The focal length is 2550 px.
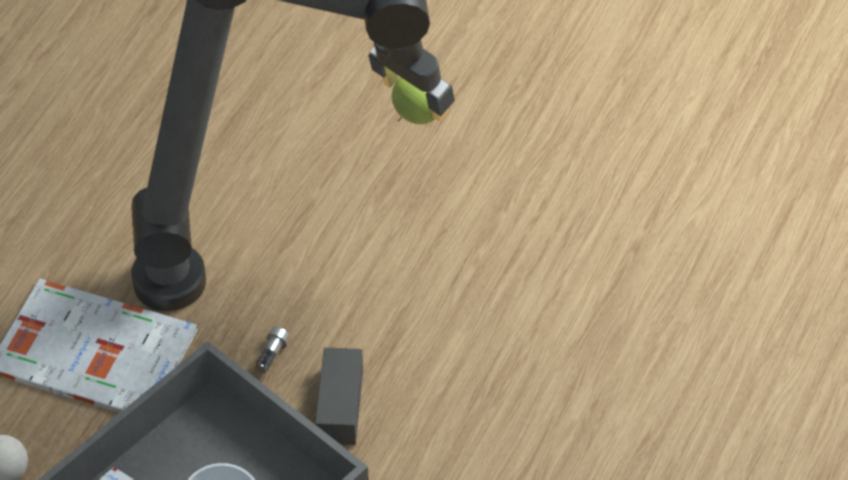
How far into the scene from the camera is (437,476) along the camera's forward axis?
11.079ft

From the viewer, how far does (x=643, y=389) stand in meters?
3.460

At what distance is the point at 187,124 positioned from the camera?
10.797 ft

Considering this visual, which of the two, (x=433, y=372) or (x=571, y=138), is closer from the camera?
(x=433, y=372)

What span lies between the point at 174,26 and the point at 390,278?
0.597 meters

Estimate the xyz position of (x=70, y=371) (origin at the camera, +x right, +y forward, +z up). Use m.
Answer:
(-0.482, 3.481, -0.179)

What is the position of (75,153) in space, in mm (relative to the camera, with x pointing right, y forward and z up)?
(-511, 3745, 127)

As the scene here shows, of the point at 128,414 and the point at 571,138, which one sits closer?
the point at 128,414

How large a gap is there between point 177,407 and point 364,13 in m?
0.664

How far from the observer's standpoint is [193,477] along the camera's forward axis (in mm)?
3274

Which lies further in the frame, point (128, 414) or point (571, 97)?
point (571, 97)

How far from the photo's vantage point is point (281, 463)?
3.390 m

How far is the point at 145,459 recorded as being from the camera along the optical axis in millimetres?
3398

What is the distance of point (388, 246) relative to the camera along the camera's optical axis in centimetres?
362.4

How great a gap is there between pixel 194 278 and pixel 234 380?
198 mm

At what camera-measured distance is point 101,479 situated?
3.254 meters

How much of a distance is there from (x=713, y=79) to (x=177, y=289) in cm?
87.9

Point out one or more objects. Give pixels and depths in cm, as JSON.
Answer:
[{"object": "box", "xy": [340, 394], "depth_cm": 340.5}]
